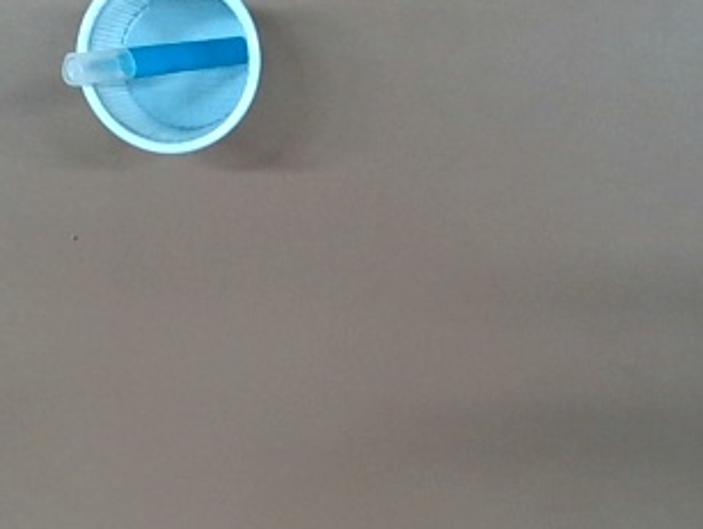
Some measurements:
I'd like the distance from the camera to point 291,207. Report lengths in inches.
21.7 inches.

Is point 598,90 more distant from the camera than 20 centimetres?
Yes.

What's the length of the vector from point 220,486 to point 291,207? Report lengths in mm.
195 millimetres.

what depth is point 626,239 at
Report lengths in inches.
22.4 inches.

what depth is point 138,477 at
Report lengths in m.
0.581 metres.

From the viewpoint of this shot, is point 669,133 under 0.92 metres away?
Yes.

